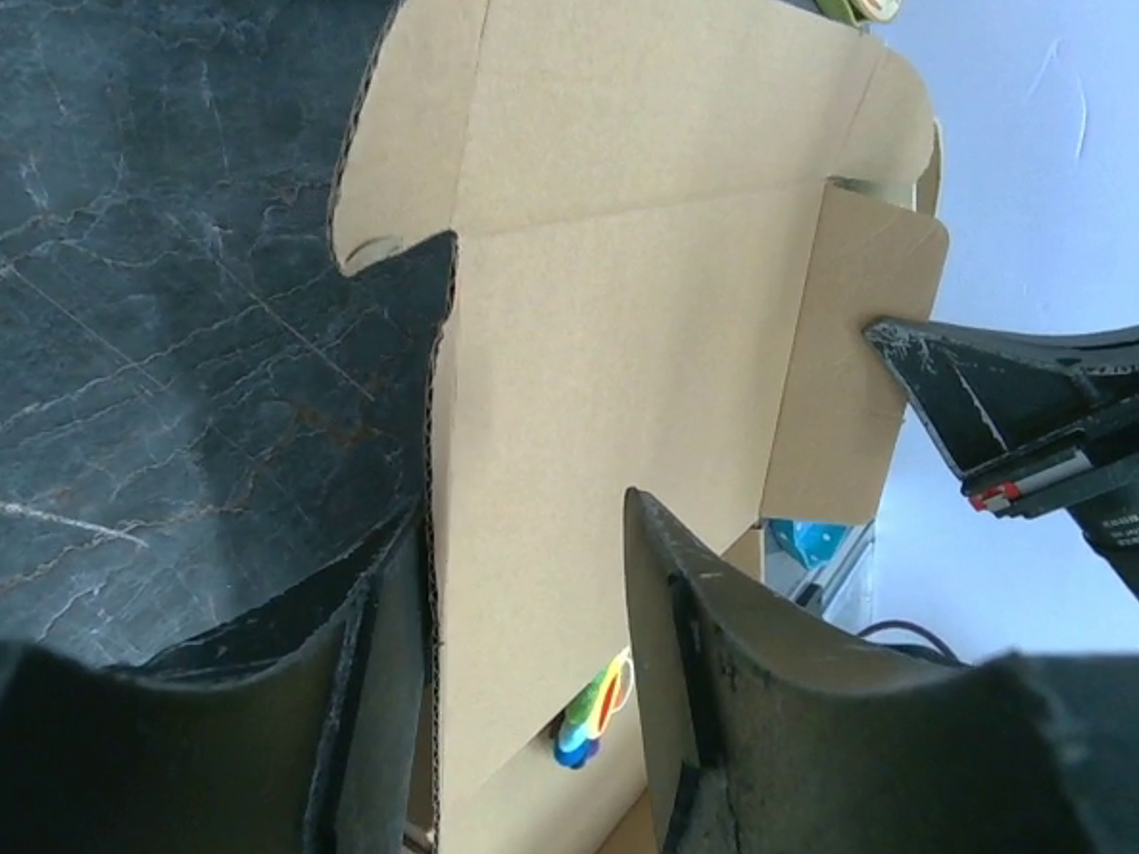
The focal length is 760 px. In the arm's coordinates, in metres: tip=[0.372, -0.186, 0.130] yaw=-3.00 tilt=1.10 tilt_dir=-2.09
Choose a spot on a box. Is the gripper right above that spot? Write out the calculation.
Box: at (627, 129)
Going straight down, the gripper lands at: (223, 448)
Offset right in the picture ≈ 0.065 m
Offset up in the picture ≈ 0.089 m
Picture right, in the arm's axes = (cos(yaw), sin(yaw)) = (cos(-3.00), sin(-3.00)) = (-0.990, -0.141)
Picture up, in the arm's axes = (-sin(yaw), cos(yaw)) = (0.141, -0.990)
Move = offset right · picture right + offset up · picture up = 0.065 · (-0.990, -0.141) + 0.089 · (0.141, -0.990) = (-0.052, -0.097) m
Target = tip + move = (0.372, -0.186) + (-0.052, -0.097) = (0.320, -0.283) m
Distance to move = √((-0.052)² + (-0.097)²) = 0.110 m
Lined up (within 0.02 m)? 0.110 ≥ 0.02, so no
